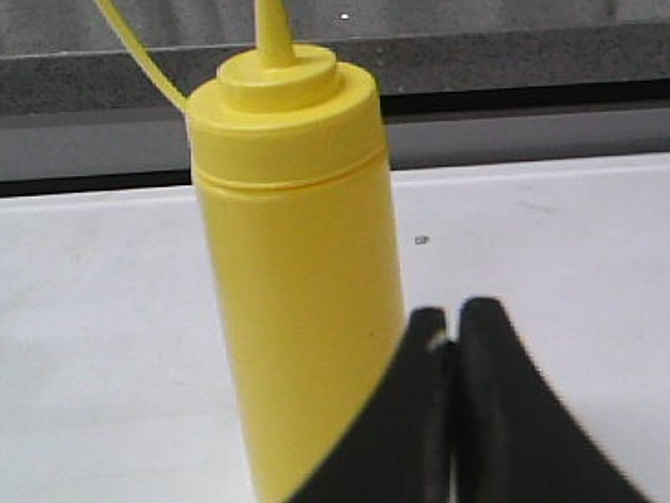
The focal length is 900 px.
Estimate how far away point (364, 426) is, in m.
0.084
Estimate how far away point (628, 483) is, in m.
0.075
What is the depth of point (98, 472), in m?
0.369
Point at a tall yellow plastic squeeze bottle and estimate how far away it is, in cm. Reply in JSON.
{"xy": [290, 177], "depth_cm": 27.5}
